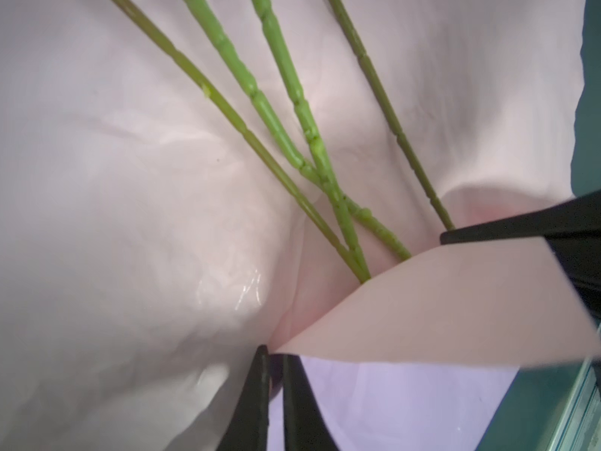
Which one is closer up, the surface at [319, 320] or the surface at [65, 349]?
the surface at [65, 349]

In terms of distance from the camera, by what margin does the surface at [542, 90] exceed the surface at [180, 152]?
5 inches

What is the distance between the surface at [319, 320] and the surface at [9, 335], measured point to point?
4 inches

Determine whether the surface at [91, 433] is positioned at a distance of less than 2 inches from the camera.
no

